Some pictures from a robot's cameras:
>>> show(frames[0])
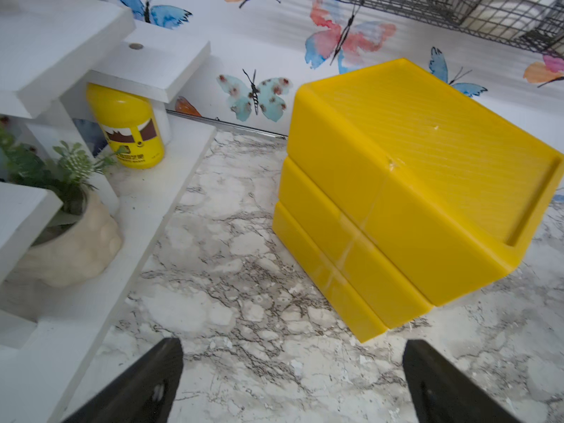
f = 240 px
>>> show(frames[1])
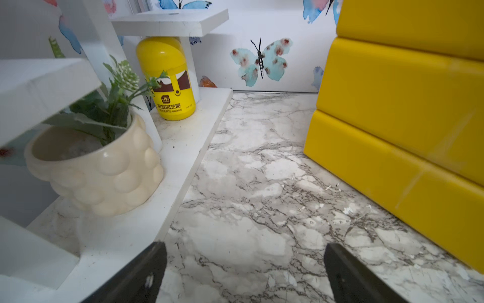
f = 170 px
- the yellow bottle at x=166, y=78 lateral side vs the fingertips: left
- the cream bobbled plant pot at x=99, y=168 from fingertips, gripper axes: left: 132mm, up: 8mm, forward: 71mm
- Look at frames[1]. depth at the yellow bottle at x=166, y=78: 278mm
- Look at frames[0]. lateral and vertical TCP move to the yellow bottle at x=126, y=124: left: 234mm, up: 45mm
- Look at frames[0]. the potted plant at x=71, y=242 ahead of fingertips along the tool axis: 144mm
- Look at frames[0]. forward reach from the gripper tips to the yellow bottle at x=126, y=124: 291mm
